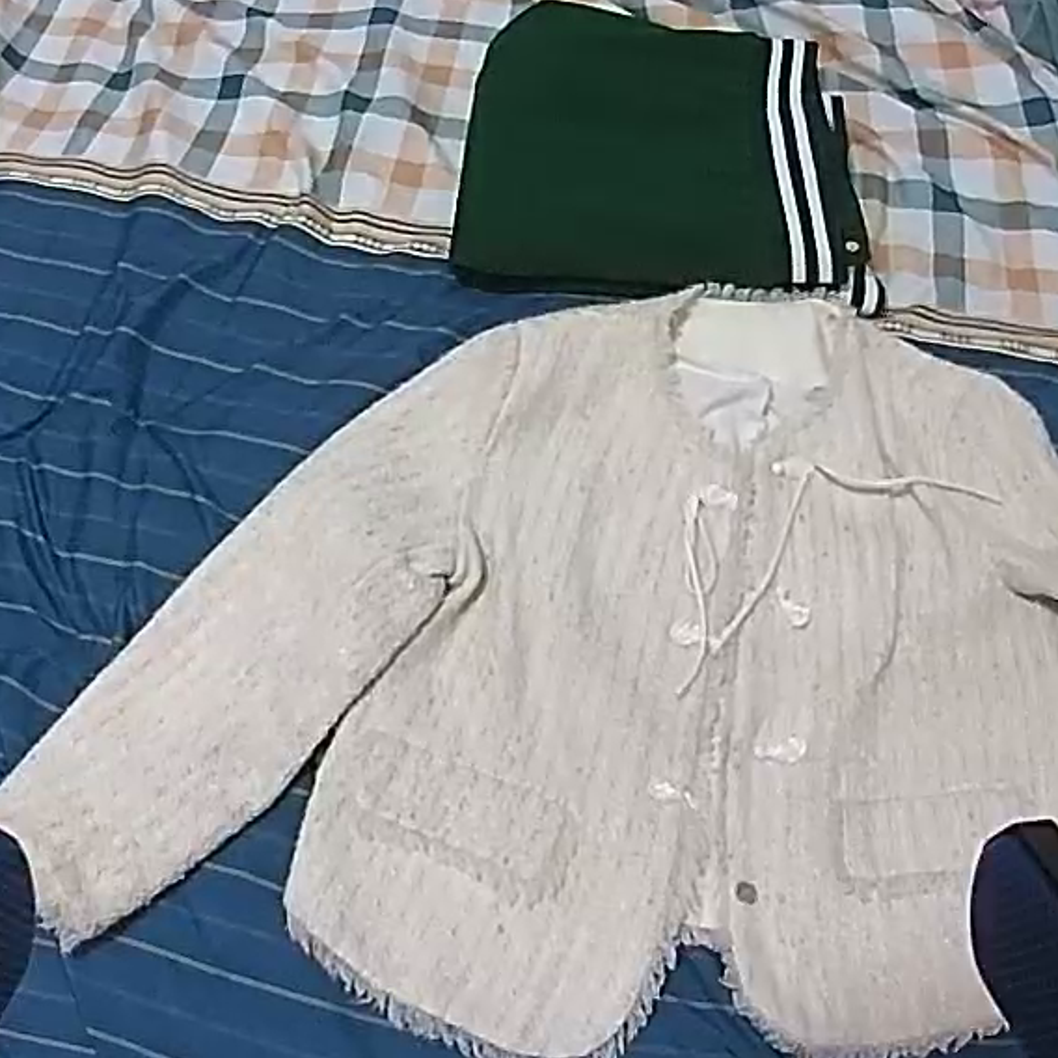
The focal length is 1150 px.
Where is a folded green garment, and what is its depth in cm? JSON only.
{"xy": [637, 153], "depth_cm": 88.3}
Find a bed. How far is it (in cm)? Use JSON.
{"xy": [116, 386], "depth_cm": 84.5}
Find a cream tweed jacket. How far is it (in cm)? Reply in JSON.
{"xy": [731, 684], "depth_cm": 72.1}
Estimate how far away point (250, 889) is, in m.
0.663
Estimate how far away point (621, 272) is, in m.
0.855
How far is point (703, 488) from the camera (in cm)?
79.5
